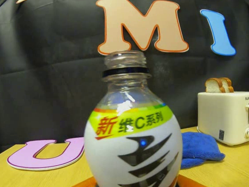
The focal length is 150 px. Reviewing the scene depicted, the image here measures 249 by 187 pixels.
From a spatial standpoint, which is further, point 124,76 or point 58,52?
point 58,52

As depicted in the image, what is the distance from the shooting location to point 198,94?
52.6cm

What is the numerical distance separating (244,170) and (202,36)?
0.659m

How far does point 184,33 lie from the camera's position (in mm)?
574

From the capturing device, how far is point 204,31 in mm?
577

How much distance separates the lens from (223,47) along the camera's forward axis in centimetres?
58.4

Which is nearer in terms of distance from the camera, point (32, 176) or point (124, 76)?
point (124, 76)

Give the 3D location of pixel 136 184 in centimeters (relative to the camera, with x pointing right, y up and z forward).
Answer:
(0.6, -6.2, 6.9)

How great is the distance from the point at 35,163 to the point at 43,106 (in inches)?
12.66

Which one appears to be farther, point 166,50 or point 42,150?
point 166,50

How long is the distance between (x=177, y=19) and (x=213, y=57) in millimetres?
274

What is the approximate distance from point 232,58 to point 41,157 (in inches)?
39.44

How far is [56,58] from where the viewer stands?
573mm

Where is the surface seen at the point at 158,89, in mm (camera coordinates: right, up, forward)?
(146, 23, 602)

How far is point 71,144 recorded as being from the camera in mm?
524

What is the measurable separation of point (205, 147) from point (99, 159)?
331 millimetres

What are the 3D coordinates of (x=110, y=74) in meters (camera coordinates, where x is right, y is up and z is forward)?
(-0.010, 0.014, 0.096)

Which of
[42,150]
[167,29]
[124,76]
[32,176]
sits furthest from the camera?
[167,29]

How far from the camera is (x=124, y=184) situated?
0.071 metres

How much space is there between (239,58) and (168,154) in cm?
85.1

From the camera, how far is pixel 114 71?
9.5 cm

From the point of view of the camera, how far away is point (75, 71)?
58.0cm

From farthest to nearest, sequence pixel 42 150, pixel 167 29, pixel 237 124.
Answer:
pixel 167 29 > pixel 42 150 > pixel 237 124
